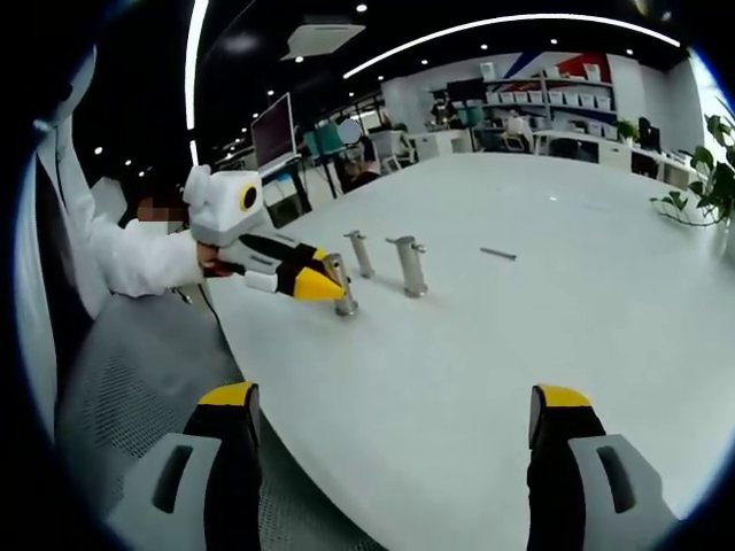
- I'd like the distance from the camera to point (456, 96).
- 113.1 inches
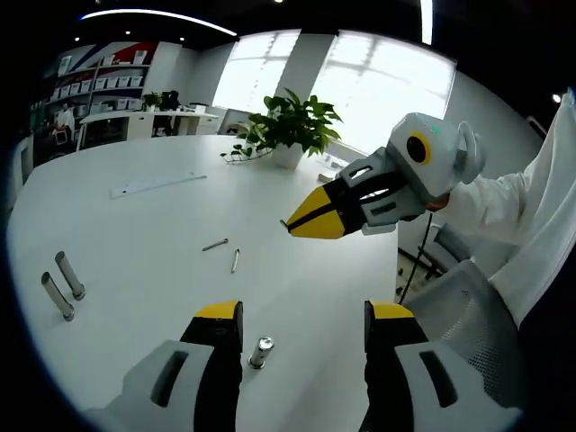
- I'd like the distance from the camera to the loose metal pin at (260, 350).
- 5.0 inches
